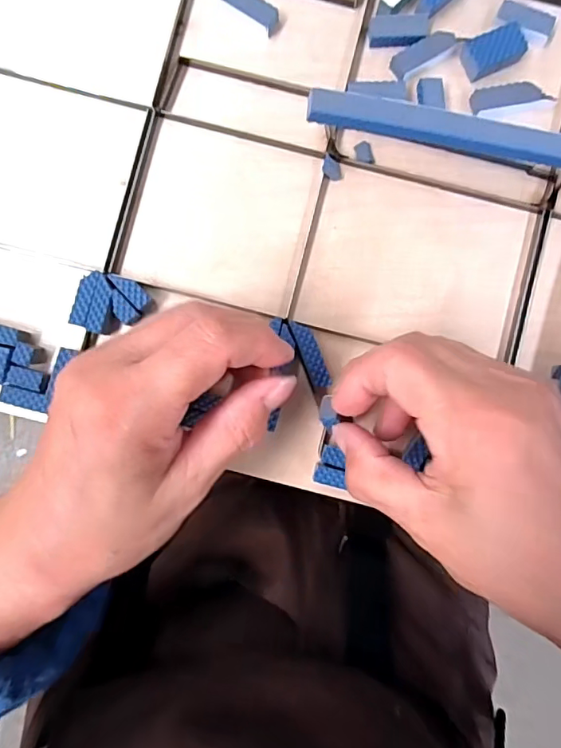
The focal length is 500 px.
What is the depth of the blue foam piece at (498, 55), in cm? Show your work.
Opposite edges: (462, 65), (525, 37)
Actual span ≈ 3.6 cm
Span in pixels = √((525 − 462)² + (65 − 37)²) = 69 px
Depth = focal length × actual span / span in pixels = 500 × 3.6 / 69 = 26.1 cm
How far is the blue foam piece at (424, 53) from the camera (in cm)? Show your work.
Opposite edges: (391, 72), (454, 35)
Actual span ≈ 3.8 cm
Span in pixels = √((454 − 391)² + (72 − 35)²) = 73 px
Depth = focal length × actual span / span in pixels = 500 × 3.8 / 73 = 26.0 cm
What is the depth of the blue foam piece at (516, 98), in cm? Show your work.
Opposite edges: (470, 111), (553, 97)
Actual span ≈ 4.3 cm
Span in pixels = √((553 − 470)² + (111 − 97)²) = 84 px
Depth = focal length × actual span / span in pixels = 500 × 4.3 / 84 = 25.6 cm
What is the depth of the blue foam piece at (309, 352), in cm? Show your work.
Opposite edges: (298, 323), (323, 389)
Actual span ≈ 3.5 cm
Span in pixels = √((323 − 298)² + (389 − 323)²) = 71 px
Depth = focal length × actual span / span in pixels = 500 × 3.5 / 71 = 24.6 cm
